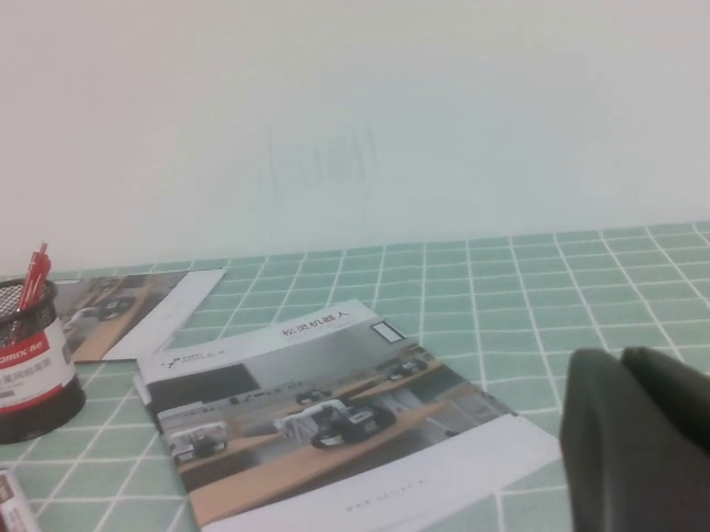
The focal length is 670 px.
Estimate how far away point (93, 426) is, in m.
0.523
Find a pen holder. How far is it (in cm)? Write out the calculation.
Location: (28, 371)
Endpoints: (42, 288), (42, 433)
Apparent span = 433 - 288 = 145 px
True span ≈ 11.2 cm
Depth = focal length × true span / apparent span = 670 × 11.2 / 145 = 51.8 cm
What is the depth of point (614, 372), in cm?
10.0
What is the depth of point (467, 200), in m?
0.782
